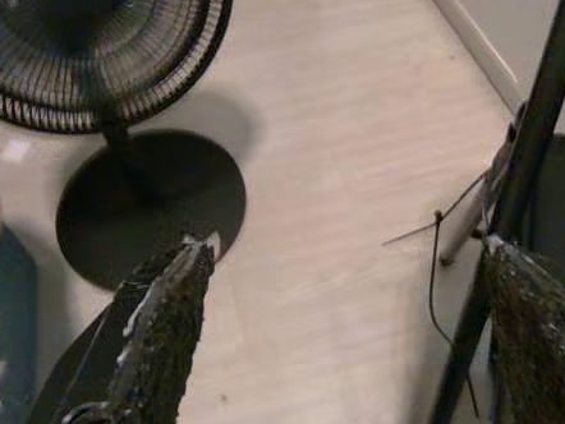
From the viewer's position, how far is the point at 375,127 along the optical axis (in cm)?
99.3

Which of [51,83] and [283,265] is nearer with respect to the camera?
[51,83]

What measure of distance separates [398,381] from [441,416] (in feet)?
0.929

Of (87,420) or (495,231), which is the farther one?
(495,231)

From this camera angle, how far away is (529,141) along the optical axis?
357mm

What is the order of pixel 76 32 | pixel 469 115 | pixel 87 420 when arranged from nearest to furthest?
1. pixel 87 420
2. pixel 76 32
3. pixel 469 115

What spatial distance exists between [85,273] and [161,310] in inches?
33.05

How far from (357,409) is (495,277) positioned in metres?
0.712

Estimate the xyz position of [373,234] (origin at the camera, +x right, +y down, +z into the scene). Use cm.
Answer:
(15.5, 3.9, 89.0)

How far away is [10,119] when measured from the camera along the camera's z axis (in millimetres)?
548

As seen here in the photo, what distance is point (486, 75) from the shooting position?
104.6 cm

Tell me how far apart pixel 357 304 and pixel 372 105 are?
0.407m

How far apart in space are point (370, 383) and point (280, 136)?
0.470m

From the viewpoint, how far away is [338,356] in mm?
798

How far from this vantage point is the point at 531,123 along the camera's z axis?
353mm

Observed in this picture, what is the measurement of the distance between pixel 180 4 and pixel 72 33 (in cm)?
12.3

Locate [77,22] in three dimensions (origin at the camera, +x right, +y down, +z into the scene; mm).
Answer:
(-218, -201, 535)

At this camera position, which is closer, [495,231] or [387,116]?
[495,231]

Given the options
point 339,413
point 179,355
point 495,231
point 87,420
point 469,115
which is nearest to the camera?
point 87,420

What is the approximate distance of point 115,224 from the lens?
89.6cm

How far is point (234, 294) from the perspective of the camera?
0.852 meters

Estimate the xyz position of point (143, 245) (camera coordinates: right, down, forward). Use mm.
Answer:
(-236, 58, 882)

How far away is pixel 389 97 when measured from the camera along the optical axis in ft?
3.367
